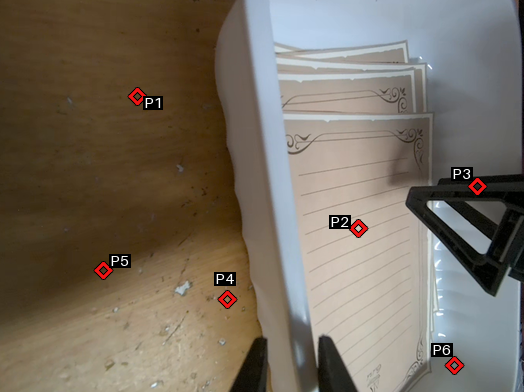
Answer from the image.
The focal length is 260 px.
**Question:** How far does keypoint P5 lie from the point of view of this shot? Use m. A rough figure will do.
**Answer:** 0.12

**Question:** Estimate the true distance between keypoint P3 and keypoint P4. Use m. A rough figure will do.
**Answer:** 0.17

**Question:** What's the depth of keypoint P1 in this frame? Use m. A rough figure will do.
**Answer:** 0.12

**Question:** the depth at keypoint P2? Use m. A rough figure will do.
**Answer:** 0.18

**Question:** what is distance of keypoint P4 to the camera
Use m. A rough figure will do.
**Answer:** 0.15

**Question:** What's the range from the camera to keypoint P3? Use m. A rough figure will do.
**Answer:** 0.16

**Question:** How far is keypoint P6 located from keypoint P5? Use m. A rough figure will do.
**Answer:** 0.33

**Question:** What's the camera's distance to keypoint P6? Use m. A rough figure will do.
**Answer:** 0.25

